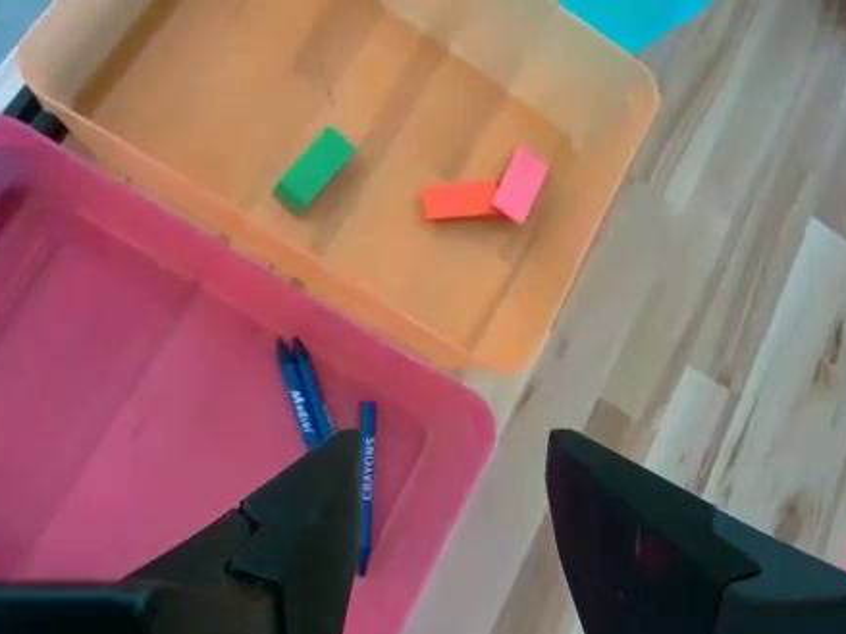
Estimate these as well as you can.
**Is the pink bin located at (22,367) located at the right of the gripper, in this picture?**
nope

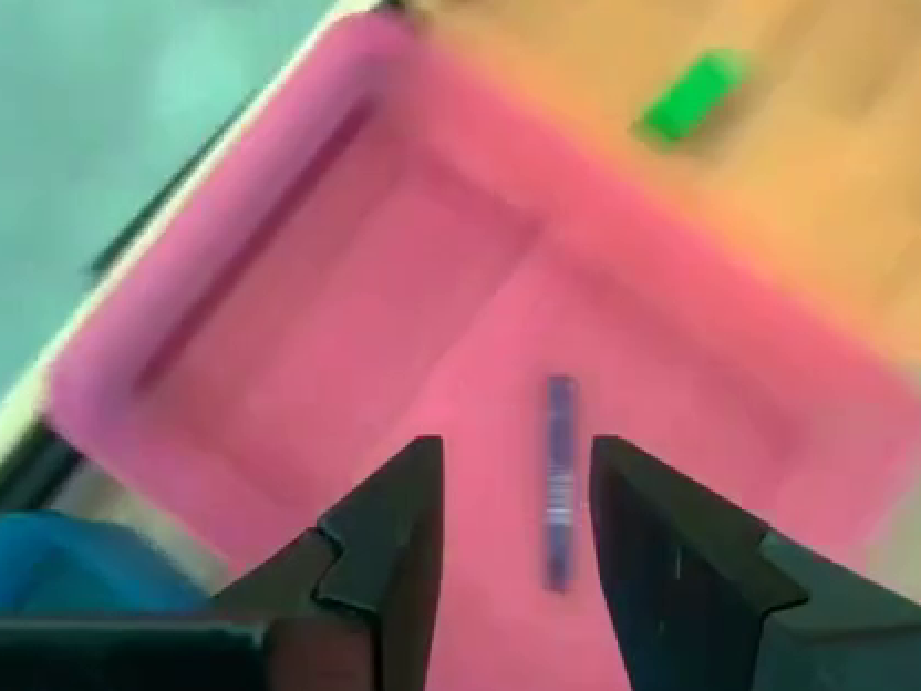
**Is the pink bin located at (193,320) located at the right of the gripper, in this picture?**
nope

